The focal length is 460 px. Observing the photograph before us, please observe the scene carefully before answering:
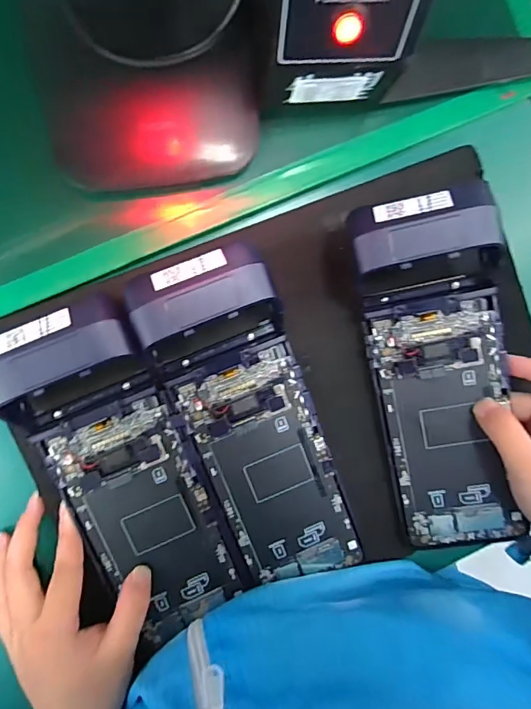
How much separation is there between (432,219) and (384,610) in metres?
0.216

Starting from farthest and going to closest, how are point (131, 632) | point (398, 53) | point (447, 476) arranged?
point (447, 476), point (131, 632), point (398, 53)

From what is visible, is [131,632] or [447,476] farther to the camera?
[447,476]

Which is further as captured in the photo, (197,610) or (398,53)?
(197,610)

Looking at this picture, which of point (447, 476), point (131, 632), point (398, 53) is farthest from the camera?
point (447, 476)

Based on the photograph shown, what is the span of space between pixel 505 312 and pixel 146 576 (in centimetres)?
30.0

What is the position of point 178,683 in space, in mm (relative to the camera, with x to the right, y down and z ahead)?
(-44, 165, 232)

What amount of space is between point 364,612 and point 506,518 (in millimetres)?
113

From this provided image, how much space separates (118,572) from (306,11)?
0.315 meters

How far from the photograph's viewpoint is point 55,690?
261 mm

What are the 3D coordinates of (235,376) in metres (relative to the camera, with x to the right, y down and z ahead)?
(-0.019, 0.013, 0.284)

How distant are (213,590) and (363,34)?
1.045 feet

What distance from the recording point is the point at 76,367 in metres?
0.234

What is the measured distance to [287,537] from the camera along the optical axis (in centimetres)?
29.7

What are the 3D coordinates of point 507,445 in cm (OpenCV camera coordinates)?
(14.1, 5.3, 26.9)

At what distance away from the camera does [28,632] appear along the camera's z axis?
0.263 meters

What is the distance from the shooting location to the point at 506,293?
32.6cm

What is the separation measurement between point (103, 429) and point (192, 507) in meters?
0.073

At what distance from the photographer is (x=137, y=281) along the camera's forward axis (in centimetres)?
25.5

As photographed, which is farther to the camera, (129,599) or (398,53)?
(129,599)

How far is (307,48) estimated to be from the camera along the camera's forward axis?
0.218 meters

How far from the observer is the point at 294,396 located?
0.290 metres

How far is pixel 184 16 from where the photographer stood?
0.259m
